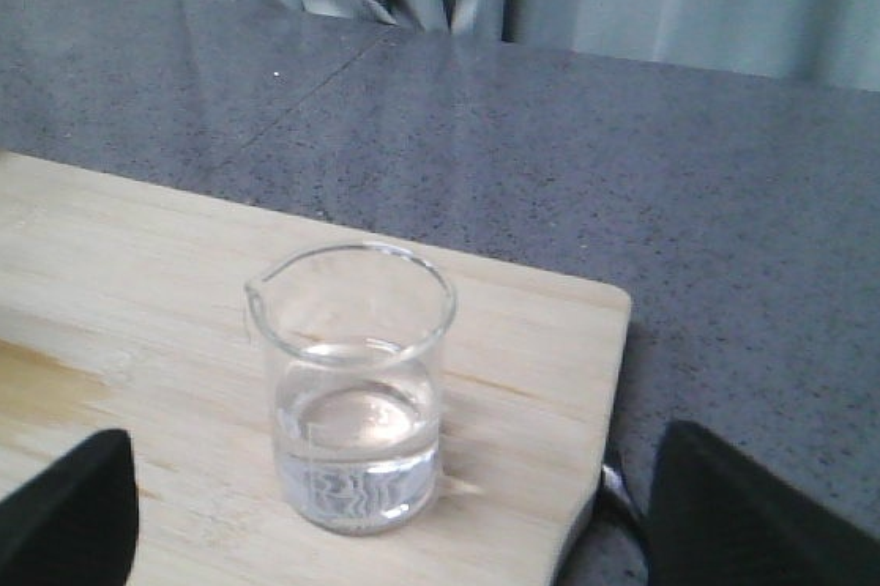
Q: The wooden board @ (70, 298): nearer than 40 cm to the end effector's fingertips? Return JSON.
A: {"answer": true}
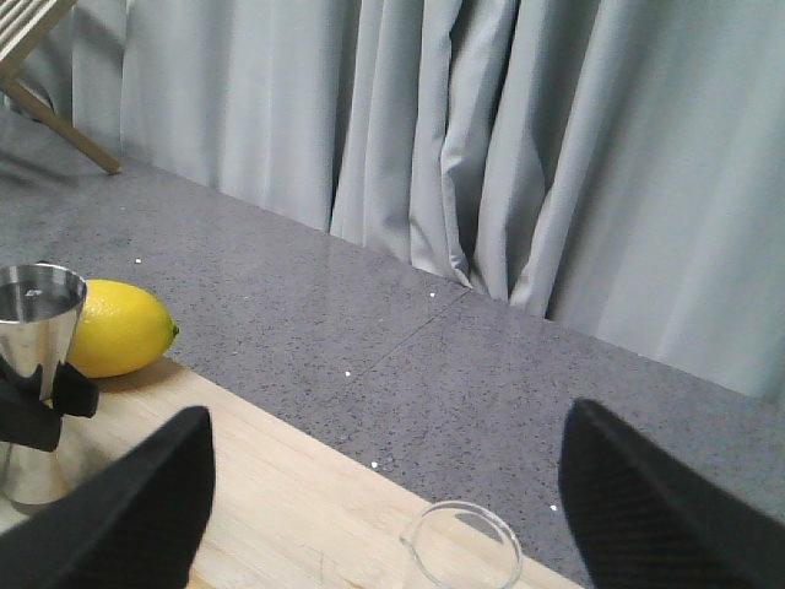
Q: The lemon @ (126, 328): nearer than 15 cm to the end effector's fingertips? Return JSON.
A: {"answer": false}
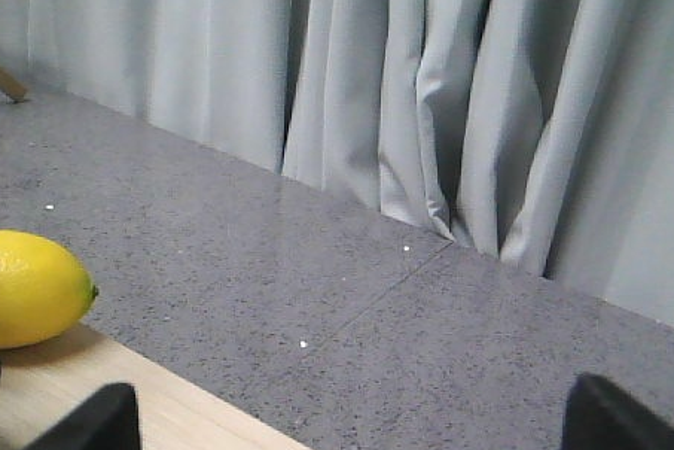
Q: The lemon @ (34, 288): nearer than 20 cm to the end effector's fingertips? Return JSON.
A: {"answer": false}
